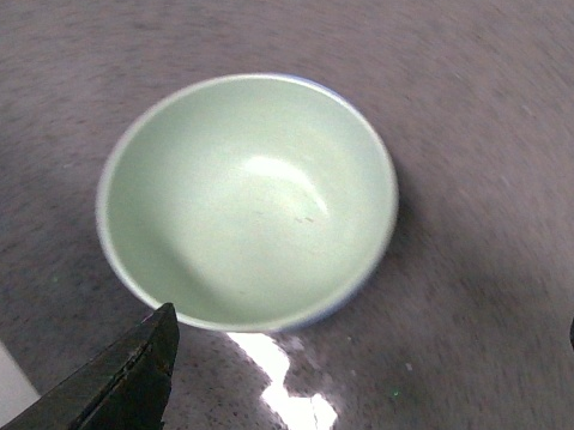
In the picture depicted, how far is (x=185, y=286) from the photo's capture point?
9.74 inches

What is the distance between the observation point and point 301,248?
264 mm

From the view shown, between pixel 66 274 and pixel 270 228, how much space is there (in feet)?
0.428

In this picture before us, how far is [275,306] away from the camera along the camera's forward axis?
0.825 ft

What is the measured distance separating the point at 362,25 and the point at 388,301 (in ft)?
0.604

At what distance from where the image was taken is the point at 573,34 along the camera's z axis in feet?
0.961

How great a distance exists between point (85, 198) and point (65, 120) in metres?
0.059

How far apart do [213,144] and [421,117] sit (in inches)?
5.06

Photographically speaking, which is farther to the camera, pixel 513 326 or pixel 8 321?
pixel 8 321

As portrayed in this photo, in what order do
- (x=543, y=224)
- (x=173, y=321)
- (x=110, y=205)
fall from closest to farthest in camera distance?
1. (x=173, y=321)
2. (x=110, y=205)
3. (x=543, y=224)

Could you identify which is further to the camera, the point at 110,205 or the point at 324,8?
the point at 324,8

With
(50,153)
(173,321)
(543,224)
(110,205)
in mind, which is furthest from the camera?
(50,153)

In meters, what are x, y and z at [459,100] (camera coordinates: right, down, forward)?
(0.109, -0.073, 0.292)

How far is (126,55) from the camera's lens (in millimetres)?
335

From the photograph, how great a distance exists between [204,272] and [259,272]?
0.096ft

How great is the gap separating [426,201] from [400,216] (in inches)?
0.69

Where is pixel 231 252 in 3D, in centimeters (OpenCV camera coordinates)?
(-3.0, 2.0, 26.7)

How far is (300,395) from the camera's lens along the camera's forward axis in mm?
260

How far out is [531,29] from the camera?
298mm

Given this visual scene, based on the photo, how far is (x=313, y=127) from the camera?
0.850 ft

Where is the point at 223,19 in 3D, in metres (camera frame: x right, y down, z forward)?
(-0.044, -0.135, 0.333)

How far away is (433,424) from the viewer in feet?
0.802

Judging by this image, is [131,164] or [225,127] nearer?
[131,164]
